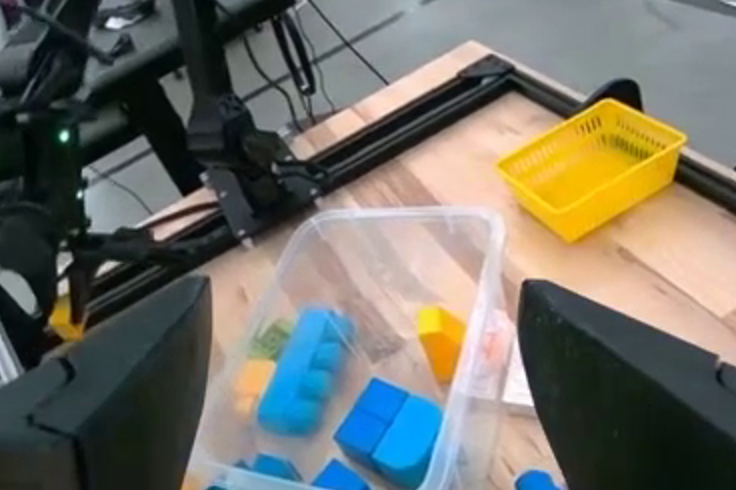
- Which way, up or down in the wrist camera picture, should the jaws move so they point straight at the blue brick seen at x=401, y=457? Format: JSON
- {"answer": "down"}
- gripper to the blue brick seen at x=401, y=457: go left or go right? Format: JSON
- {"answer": "right"}
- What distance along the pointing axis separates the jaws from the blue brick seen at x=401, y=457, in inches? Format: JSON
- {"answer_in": 12.0}
